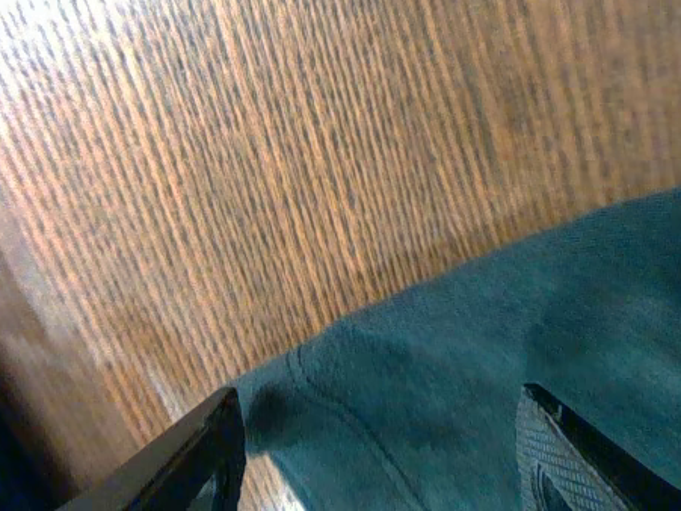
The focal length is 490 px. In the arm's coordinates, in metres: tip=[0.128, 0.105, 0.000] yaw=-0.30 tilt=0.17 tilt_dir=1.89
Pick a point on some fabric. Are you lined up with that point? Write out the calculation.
Fabric: at (672, 309)
Spot straight below the gripper: (383, 378)
Offset right in the image ≈ 0.056 m
Offset up in the image ≈ 0.021 m
Image right, in the arm's axes = (cos(yaw), sin(yaw)) = (cos(-0.30), sin(-0.30)) = (0.955, -0.296)
Image up, in the arm's axes = (-sin(yaw), cos(yaw)) = (0.296, 0.955)
Move = offset right * image right + offset up * image up = 0.056 * (0.955, -0.296) + 0.021 * (0.296, 0.955) = (0.060, 0.003) m
Goal = tip + move = (0.128, 0.105) + (0.060, 0.003) = (0.188, 0.108) m
Distance to move = sqrt(0.060^2 + 0.003^2) = 0.060 m
Lined up (within 0.02 m)? 0.060 >= 0.02, so no
